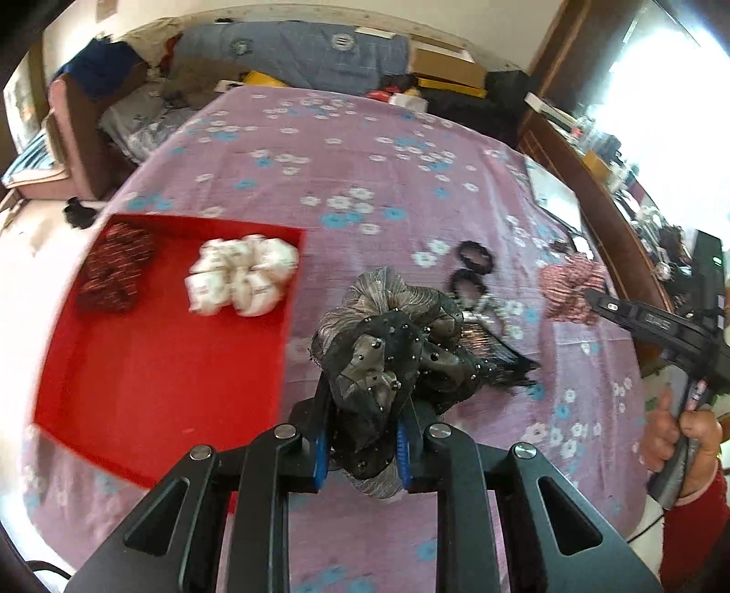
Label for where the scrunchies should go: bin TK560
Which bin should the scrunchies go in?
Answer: TK560
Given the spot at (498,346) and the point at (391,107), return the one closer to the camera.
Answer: spot at (498,346)
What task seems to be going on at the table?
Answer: Sorting scrunchies into a tray
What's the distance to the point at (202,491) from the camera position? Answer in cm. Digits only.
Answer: 4.9
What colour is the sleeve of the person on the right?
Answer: Red
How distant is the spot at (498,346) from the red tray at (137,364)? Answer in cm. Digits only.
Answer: 32.1
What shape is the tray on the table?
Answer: Rectangular
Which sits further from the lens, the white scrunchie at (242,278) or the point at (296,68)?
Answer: point at (296,68)
